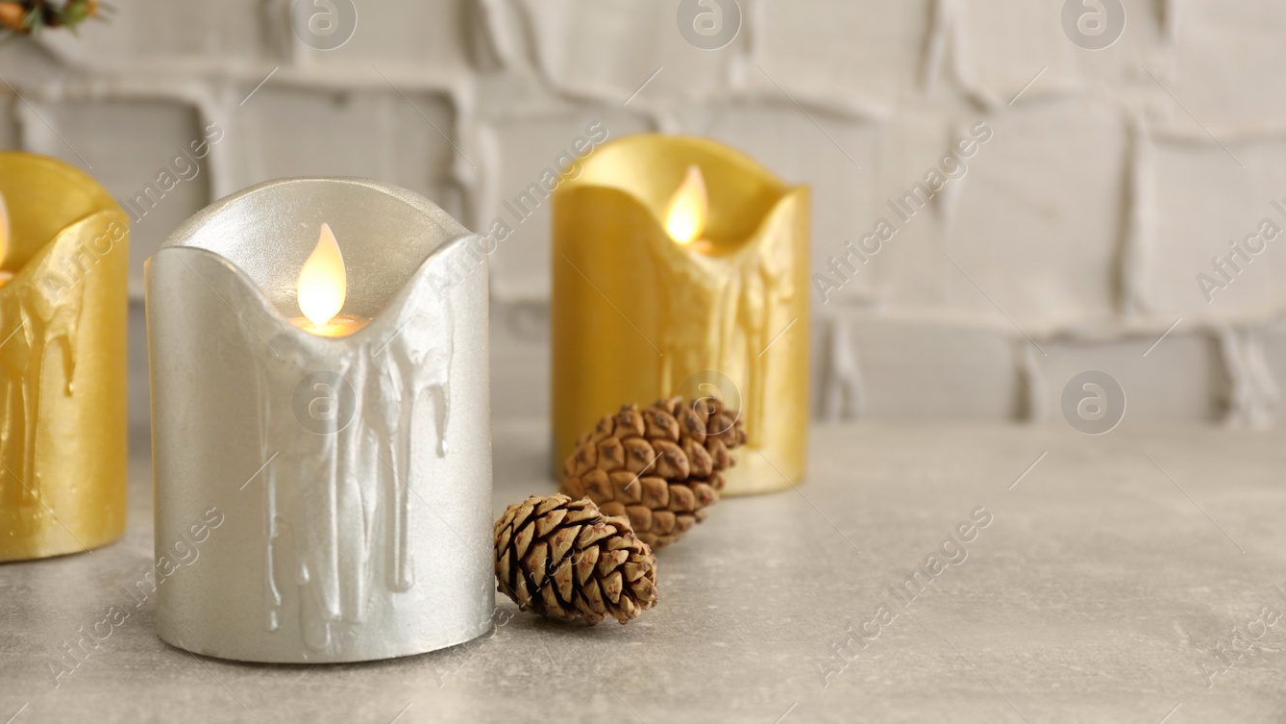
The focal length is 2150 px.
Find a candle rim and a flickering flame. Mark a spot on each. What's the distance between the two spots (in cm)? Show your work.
Candle rim: pixel (386, 189), depth ≈ 49.8 cm
Flickering flame: pixel (322, 282), depth ≈ 48.0 cm
Difference across the image ≈ 2.5 cm
Depth difference = 49.8 - 48.0 = 1.8 cm
Distance = √(difference across the image² + depth difference²) = √(2.5² + 1.8²) = 3.1 cm
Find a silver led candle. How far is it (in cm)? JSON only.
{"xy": [321, 424], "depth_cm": 45.7}
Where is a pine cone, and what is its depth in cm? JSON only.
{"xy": [655, 464], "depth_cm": 53.9}
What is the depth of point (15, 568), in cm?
53.8
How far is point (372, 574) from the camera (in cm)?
46.1
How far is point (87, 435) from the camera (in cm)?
55.1
